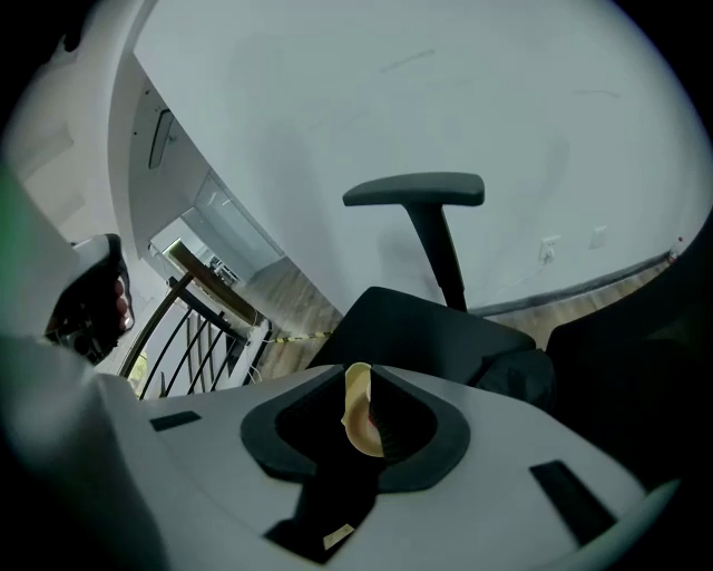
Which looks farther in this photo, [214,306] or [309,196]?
[214,306]

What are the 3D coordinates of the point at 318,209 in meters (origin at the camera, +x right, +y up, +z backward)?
(-0.118, 0.260, -0.539)

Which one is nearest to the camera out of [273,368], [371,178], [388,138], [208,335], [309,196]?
[388,138]

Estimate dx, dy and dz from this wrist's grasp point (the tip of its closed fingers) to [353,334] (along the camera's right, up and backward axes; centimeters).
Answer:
(1.0, -8.2, -35.1)

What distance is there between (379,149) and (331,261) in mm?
454

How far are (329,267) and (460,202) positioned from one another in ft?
2.00

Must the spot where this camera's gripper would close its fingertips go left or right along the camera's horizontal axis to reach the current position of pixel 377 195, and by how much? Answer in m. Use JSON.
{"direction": "right", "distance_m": 0.048}

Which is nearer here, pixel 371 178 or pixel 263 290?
pixel 371 178

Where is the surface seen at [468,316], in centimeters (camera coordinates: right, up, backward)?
(26.4, -7.0, -33.6)

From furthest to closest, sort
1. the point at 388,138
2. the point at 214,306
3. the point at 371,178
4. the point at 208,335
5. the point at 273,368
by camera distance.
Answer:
the point at 214,306, the point at 208,335, the point at 273,368, the point at 371,178, the point at 388,138

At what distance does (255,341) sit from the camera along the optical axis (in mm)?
1591

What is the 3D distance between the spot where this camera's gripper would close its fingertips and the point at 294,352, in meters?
1.42

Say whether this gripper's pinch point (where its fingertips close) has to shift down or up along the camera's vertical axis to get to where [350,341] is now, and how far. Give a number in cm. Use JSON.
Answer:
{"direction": "down", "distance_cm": 10.1}

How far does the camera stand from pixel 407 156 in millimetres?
371

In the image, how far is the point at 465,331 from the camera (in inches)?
12.60

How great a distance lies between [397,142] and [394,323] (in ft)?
1.55

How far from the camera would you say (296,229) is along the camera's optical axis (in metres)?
0.61

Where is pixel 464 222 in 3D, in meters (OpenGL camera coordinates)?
(0.355, 0.201, -0.461)

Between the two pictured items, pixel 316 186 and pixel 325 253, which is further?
pixel 325 253

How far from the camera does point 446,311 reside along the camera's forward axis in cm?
37.0

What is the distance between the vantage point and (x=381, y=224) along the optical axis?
1.767 feet

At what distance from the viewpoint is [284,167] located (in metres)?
0.45

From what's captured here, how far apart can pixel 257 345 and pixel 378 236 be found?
163.5 centimetres

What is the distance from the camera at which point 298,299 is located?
192.2 cm

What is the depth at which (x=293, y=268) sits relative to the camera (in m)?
2.73

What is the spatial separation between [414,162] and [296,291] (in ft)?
6.45

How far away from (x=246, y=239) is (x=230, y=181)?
142.24 inches
